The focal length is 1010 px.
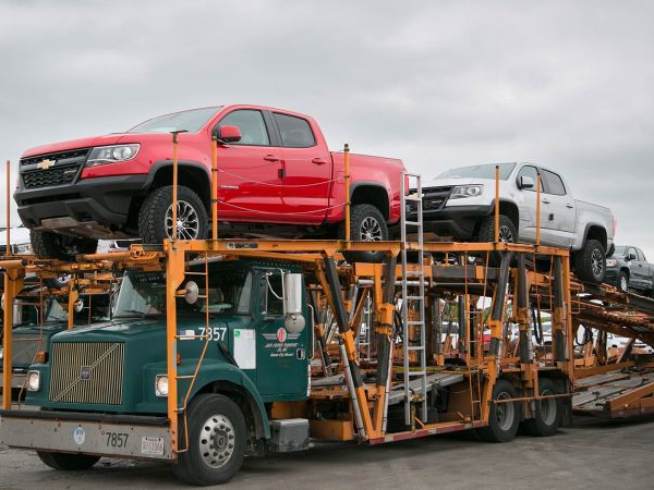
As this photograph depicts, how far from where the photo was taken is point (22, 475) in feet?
34.3

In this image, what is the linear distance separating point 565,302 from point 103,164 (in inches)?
302

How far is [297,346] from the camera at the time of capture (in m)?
10.9

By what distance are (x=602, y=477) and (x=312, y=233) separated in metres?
4.48

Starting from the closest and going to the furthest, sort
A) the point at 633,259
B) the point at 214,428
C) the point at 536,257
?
the point at 214,428 < the point at 536,257 < the point at 633,259

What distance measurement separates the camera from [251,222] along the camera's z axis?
1143 cm

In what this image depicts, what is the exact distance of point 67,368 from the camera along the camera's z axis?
1003cm

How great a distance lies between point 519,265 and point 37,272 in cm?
676

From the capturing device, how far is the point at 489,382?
43.4ft

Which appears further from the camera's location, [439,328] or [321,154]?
[439,328]

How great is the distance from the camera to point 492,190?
1475 centimetres

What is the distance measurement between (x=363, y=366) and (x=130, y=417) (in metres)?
4.52

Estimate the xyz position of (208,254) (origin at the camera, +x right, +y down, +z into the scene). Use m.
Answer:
(-1.17, 0.09, 10.01)

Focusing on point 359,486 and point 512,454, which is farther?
point 512,454

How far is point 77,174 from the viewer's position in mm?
10215

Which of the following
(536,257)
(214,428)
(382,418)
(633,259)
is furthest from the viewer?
(633,259)

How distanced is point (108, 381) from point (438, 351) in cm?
686

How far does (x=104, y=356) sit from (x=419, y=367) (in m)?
4.72

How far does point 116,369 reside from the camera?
31.6 ft

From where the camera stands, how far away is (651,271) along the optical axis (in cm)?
2711

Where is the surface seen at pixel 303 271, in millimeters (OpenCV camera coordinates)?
(-260, 296, 11224)

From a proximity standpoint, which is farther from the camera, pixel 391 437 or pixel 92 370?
pixel 391 437

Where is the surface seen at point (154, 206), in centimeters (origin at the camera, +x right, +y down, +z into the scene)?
(-172, -39, 1004)
